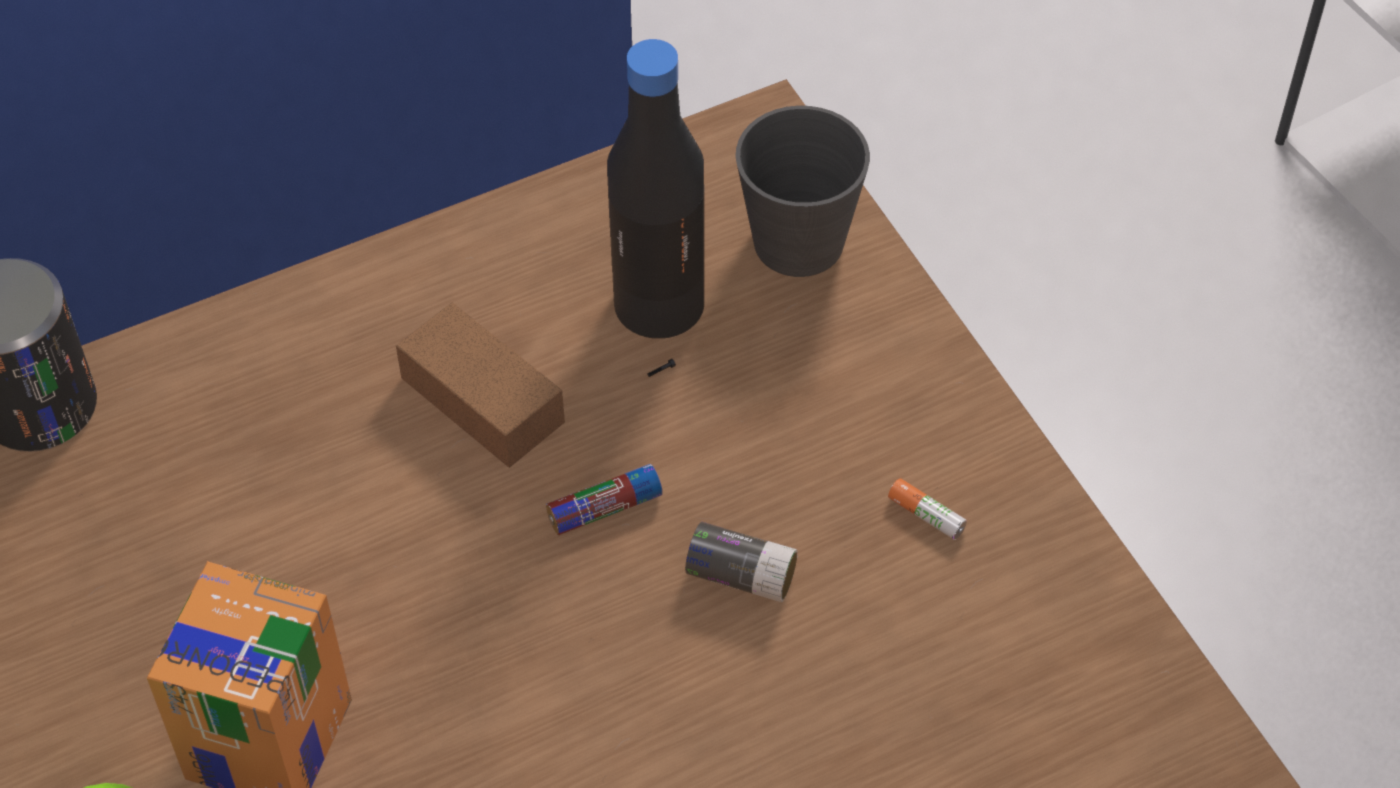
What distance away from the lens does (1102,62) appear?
8.648ft

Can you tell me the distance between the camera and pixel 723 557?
1.450 m

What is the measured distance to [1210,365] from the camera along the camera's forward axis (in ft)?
7.853

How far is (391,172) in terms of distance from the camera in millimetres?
2039

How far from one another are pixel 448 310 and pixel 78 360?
232 mm

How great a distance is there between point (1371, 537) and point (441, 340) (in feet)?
3.592

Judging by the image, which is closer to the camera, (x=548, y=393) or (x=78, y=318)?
(x=548, y=393)

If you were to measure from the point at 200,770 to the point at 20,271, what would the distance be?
13.07 inches

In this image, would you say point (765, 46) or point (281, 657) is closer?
point (281, 657)

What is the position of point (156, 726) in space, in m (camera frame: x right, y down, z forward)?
(-0.318, 0.194, 1.418)

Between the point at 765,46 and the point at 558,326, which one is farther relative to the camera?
the point at 765,46

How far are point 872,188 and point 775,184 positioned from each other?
91.7 cm

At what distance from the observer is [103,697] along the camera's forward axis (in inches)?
56.29

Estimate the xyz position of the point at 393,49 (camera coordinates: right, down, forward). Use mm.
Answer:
(-244, -274, 1931)

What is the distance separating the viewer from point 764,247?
160.1 cm

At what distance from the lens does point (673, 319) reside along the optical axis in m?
1.571

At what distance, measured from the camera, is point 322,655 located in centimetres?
135.2
